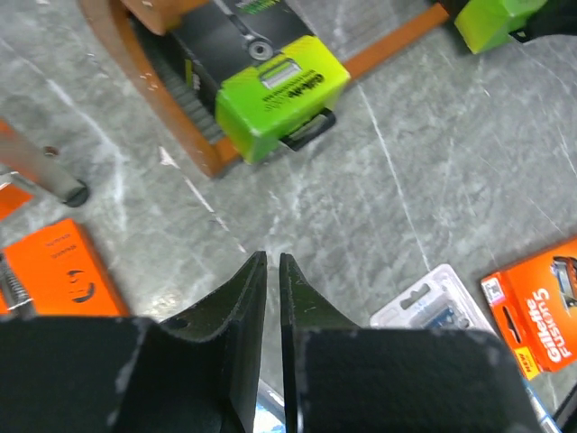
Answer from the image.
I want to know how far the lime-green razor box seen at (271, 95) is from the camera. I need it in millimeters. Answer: ~265 mm.
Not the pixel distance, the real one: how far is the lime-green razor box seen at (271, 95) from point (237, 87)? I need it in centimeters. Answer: ~2.6 cm.
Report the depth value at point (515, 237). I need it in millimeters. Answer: ~373 mm.
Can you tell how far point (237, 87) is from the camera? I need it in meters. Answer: ~0.261 m.
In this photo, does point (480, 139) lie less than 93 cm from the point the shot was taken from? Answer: Yes.
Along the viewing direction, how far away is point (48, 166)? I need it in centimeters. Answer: ~23.8 cm.
